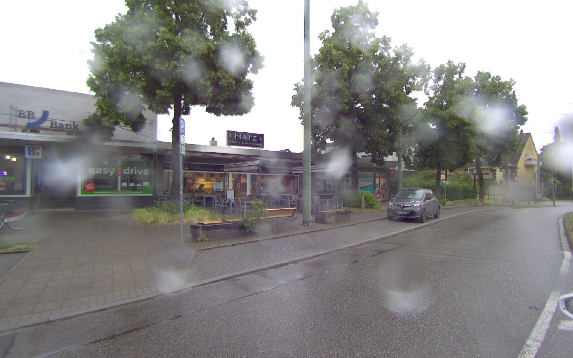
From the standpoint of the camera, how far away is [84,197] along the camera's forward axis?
16.6 m

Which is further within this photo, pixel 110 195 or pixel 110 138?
pixel 110 195

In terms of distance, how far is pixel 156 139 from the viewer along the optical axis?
17291mm

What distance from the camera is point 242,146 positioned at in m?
20.1

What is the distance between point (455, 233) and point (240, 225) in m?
7.13

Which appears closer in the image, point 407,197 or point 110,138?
point 407,197

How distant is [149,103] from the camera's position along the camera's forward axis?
11.4 meters

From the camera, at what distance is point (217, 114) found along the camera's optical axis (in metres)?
16.5

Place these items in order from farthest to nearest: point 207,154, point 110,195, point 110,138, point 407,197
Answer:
point 207,154 → point 110,195 → point 110,138 → point 407,197

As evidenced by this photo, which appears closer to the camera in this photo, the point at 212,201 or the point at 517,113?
the point at 212,201

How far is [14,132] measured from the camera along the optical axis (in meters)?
14.0

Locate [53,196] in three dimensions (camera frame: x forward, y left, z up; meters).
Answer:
(17.07, 13.66, -0.87)

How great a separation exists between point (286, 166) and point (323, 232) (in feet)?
47.1

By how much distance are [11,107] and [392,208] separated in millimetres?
19366

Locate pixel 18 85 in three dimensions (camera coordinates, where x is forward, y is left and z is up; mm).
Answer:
(14903, 13716, 4685)

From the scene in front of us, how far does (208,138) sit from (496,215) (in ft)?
76.7

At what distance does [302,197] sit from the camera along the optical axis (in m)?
11.6

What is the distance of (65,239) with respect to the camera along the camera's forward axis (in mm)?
8057

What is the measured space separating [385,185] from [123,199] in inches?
923

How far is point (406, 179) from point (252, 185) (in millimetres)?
18441

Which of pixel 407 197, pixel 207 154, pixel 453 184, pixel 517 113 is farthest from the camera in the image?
pixel 453 184

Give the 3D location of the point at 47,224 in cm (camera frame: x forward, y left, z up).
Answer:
(1051, 864, -150)

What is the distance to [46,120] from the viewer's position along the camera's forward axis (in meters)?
15.5
